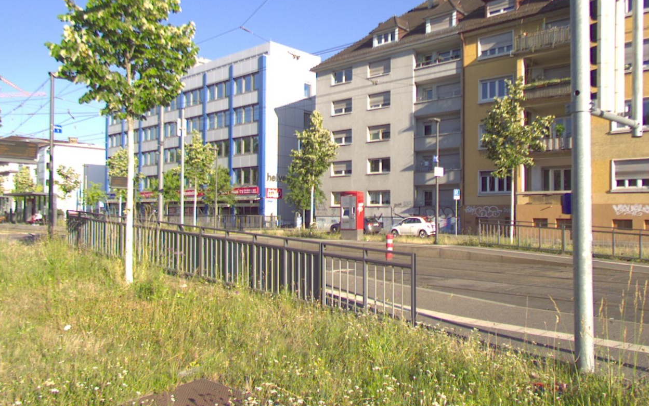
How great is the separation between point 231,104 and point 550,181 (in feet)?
115

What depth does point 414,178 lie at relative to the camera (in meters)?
42.3

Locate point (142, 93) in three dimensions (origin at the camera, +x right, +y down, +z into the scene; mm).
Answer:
(-2777, -1618, 7889)

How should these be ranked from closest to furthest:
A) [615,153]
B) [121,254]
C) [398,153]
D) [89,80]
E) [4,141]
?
1. [89,80]
2. [121,254]
3. [4,141]
4. [615,153]
5. [398,153]

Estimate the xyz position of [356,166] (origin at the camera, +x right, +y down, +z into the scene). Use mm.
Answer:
(2856, -3182, 46101)

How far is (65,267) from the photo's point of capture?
9565 mm

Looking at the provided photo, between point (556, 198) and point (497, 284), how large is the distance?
80.5 feet

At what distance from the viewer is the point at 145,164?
72440 mm

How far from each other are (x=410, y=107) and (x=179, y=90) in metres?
36.1

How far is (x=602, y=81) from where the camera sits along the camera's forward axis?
30.7 m

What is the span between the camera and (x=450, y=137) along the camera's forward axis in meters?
40.1

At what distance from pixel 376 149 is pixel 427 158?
4.54 metres

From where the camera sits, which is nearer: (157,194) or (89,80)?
(89,80)

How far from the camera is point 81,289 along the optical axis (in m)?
8.11

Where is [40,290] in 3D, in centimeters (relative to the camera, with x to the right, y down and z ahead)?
(-441, 132, 805)

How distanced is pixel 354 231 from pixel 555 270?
948cm

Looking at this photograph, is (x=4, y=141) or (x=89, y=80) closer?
(x=89, y=80)

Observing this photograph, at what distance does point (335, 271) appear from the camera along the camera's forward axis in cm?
692

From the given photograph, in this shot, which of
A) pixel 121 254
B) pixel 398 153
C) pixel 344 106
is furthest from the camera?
pixel 344 106

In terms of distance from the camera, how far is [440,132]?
138 feet

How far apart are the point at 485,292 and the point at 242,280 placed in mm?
4525

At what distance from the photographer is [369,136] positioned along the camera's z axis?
4573 centimetres

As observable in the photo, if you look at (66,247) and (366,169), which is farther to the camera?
(366,169)
